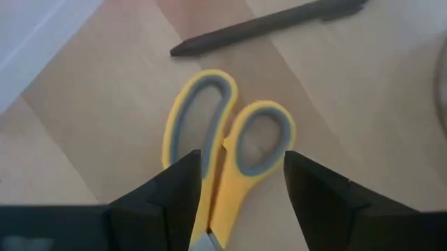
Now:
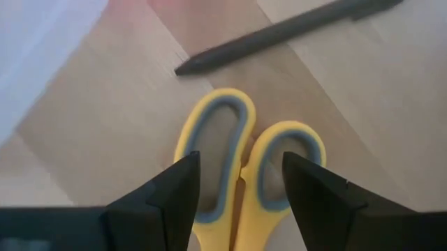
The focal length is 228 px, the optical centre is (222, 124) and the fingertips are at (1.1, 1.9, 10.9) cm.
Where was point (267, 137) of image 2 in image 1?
[245, 111]
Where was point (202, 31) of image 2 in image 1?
[195, 20]
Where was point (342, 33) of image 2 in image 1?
[314, 30]
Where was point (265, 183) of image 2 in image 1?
[243, 152]
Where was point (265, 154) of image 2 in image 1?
[244, 128]
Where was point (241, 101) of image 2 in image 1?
[225, 81]
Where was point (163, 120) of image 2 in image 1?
[156, 95]
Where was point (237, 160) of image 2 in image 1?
[219, 132]
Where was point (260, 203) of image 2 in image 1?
[238, 168]
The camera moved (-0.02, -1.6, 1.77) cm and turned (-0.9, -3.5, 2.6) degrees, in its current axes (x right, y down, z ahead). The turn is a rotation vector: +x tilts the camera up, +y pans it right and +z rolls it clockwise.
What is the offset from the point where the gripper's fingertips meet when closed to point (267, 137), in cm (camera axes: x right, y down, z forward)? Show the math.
In image 1: (245, 111)
Lens distortion: small
Corrected for the turn = (245, 111) rotated by (0.9, 3.5, -2.6) degrees = (258, 106)
Parallax in y = 106 - 137 = -31 px
Pixels from centre = 106 - 124 = -18 px
Depth = (focal length * move down - pixels from centre * move ahead) / parallax = (228 * (-1.6) - (-18) * 1.77) / (-31) = (-364.8 - (-31.86)) / (-31) = -332.94 / (-31) = 10.7 cm
Right of the camera = (x - centre x) * depth / focal length = (267 - 222) * 10.7 / 228 = 2.1 cm
Down from the camera = (y - centre y) * depth / focal length = (137 - 124) * 10.7 / 228 = 0.6 cm
From the fingertips = (right, down, depth) - fingertips = (2.1, 0.6, 10.7) - (1.1, 1.9, 10.9) = (1.0, -1.3, -0.2) cm
Between the fingers? maybe
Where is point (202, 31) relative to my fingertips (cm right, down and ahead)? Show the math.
In image 1: (195, 20)
Lens distortion: small
Corrected for the turn = (195, 20) rotated by (0.9, 3.5, -2.6) degrees = (204, 17)
Parallax in y = 17 - 31 = -14 px
Pixels from centre = 17 - 124 = -107 px
Depth = (focal length * move down - pixels from centre * move ahead) / parallax = (228 * (-1.6) - (-107) * 1.77) / (-14) = (-364.8 - (-189.39)) / (-14) = -175.41 / (-14) = 12.5 cm
Right of the camera = (x - centre x) * depth / focal length = (202 - 222) * 12.5 / 228 = -1.1 cm
Down from the camera = (y - centre y) * depth / focal length = (31 - 124) * 12.5 / 228 = -5.1 cm
From the fingertips = (right, down, depth) - fingertips = (-1.1, -5.1, 12.5) - (1.1, 1.9, 10.9) = (-2.2, -7.0, 1.6) cm
Between the fingers? no
